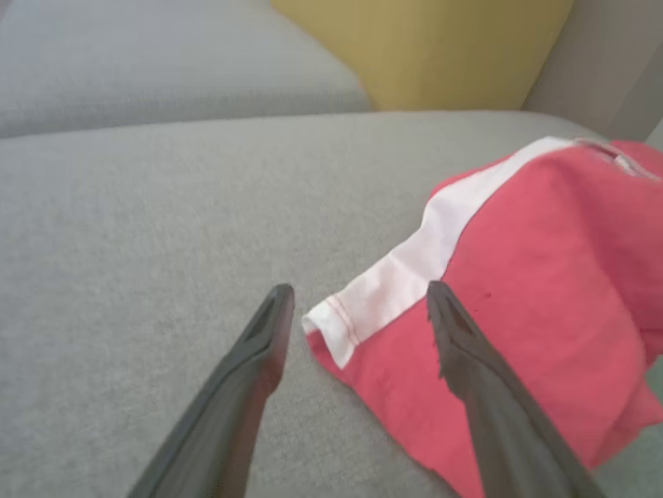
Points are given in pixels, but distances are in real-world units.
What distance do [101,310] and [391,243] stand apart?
163mm

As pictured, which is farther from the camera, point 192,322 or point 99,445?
point 192,322

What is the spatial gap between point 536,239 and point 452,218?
1.81 inches

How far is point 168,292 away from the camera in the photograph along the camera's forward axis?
0.178 meters

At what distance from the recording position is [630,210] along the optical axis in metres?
0.149

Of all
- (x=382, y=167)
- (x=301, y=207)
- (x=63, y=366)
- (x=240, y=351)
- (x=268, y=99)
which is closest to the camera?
(x=240, y=351)

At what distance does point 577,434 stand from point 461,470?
0.047 m

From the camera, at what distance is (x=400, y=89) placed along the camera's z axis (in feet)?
1.963

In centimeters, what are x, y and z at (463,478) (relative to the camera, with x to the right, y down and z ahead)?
(5.1, 9.0, 12.2)

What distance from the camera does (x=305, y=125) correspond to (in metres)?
0.344

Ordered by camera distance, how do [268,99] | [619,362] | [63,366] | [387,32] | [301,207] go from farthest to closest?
[387,32] → [268,99] → [301,207] → [63,366] → [619,362]

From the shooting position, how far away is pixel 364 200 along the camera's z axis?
0.253 m

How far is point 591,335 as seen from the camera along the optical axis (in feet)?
0.430

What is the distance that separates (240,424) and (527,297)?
138 mm

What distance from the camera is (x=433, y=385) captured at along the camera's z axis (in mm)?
150

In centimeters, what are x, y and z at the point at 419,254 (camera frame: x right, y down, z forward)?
(5.2, 0.4, 19.6)

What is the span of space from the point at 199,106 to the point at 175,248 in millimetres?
338

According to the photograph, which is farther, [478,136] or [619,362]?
[478,136]

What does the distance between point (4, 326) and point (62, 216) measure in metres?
0.078

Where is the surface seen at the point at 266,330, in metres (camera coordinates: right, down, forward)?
(-0.016, 0.021, 0.086)

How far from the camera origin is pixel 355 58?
2.210 ft

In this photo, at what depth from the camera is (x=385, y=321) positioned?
0.173m
